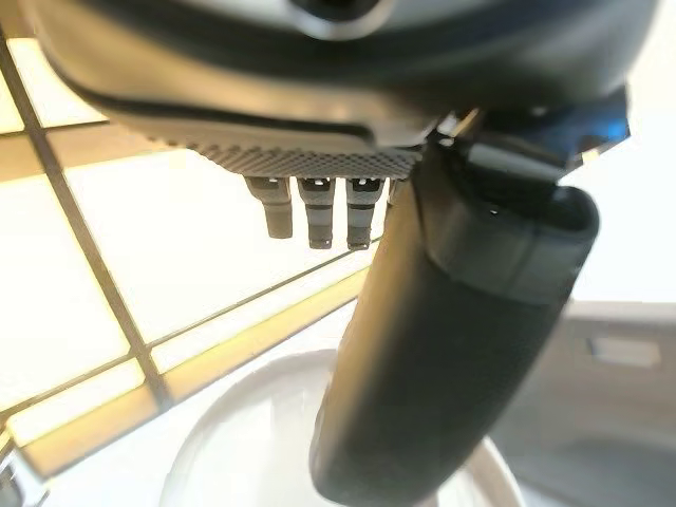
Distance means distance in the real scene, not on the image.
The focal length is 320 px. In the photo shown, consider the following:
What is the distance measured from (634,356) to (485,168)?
28.8 cm

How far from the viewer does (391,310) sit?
6.1cm

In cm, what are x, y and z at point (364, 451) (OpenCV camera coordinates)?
(0.3, 4.4, 7.8)

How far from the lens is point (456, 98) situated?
0.049 metres

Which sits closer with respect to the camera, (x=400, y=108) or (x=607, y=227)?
(x=400, y=108)

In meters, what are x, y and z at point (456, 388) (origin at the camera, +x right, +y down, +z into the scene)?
(0.020, 0.023, 0.063)

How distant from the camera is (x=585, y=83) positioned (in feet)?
0.150

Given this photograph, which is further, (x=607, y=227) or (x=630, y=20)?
(x=607, y=227)

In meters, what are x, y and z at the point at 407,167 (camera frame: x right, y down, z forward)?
(0.013, -0.025, 0.079)

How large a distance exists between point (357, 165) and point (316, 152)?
0.012 metres

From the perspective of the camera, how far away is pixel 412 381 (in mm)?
64

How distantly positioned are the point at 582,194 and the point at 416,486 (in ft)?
0.253

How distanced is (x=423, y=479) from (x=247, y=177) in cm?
9.8

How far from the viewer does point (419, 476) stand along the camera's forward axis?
0.080 m

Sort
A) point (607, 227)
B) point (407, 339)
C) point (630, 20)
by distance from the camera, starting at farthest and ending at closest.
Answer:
1. point (607, 227)
2. point (407, 339)
3. point (630, 20)

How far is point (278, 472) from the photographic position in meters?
0.186

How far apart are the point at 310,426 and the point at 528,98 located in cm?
20.0

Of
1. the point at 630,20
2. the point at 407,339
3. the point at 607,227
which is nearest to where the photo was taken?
the point at 630,20

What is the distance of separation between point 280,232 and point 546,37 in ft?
0.424

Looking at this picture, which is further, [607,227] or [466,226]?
[607,227]

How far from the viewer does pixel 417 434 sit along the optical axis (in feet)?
0.236

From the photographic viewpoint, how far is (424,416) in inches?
2.70

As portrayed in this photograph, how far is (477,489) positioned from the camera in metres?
0.150
